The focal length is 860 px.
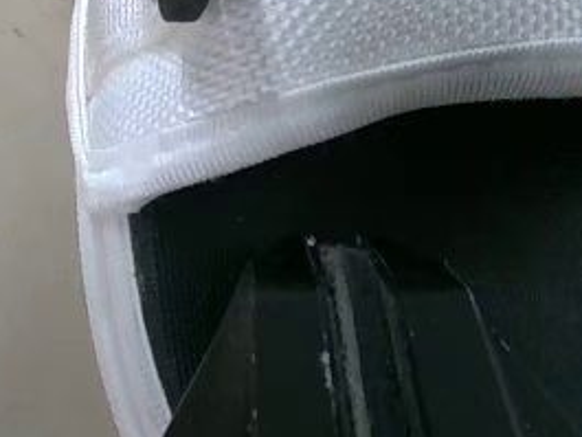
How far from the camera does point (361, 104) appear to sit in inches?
3.41

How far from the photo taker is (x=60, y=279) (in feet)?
0.33

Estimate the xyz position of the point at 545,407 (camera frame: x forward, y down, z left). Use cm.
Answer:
(6.7, 1.4, -1.9)

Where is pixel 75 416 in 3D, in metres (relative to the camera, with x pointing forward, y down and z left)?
(0.095, 0.021, 0.024)

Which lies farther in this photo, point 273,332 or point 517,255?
point 517,255

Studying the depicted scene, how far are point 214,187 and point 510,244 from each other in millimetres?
37

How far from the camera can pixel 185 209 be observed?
96 mm

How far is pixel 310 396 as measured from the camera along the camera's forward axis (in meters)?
0.06

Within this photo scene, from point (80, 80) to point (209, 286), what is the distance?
3.1cm

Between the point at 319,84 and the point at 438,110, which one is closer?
the point at 319,84

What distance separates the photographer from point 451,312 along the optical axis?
7.2cm

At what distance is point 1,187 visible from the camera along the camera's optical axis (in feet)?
0.34

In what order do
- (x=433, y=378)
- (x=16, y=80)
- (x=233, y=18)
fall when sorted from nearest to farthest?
(x=433, y=378) < (x=233, y=18) < (x=16, y=80)

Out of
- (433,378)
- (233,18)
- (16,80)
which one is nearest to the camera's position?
(433,378)

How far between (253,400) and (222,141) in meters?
0.03

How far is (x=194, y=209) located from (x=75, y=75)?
0.081ft

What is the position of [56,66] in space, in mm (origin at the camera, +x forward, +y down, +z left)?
(114, -20, 32)

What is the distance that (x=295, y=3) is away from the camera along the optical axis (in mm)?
86

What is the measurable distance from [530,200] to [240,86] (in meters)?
0.04

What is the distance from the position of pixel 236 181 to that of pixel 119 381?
2.6 centimetres

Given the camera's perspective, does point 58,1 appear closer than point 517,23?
No

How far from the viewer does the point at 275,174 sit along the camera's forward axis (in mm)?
98

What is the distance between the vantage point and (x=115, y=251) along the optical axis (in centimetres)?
9.6
